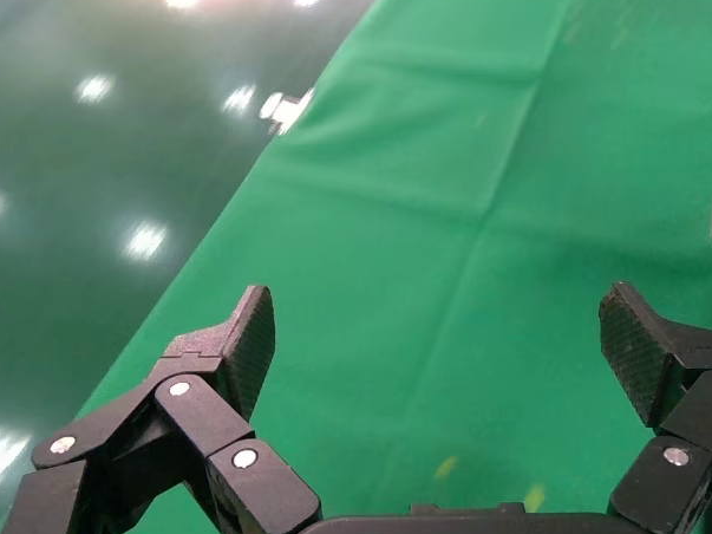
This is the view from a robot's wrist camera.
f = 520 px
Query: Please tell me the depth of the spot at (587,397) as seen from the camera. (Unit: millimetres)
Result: 471
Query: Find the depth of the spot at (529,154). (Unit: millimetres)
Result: 643
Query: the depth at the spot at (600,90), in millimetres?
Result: 682
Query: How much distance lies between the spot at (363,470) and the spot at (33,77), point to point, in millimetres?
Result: 816
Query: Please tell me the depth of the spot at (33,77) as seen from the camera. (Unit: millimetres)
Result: 869
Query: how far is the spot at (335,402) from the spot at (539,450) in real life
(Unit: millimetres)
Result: 199
